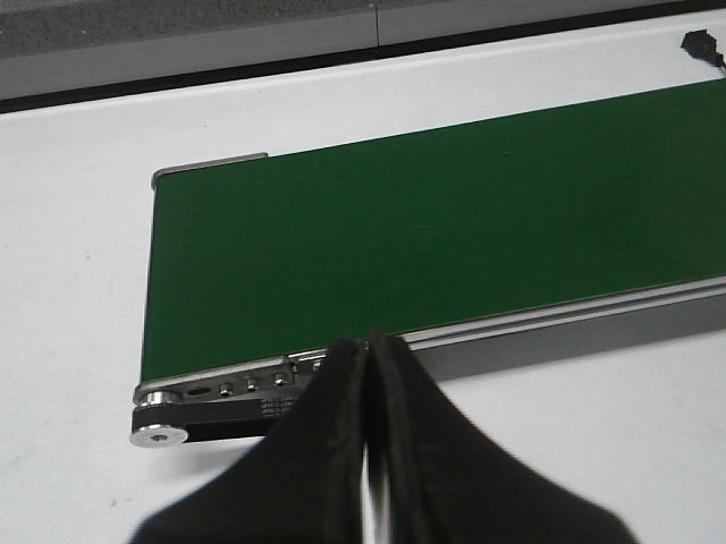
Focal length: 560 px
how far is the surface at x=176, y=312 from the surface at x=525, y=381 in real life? Straight line: 21.3 cm.
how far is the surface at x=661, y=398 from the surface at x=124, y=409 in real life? Straight line: 32.9 cm.
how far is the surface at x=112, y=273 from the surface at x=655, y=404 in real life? Straight line: 37.5 cm.
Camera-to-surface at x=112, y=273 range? Somewhere near 41.7 cm.
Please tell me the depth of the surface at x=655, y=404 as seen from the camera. About 33.5 cm.
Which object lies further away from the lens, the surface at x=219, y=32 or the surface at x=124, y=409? The surface at x=219, y=32 is the farther one.
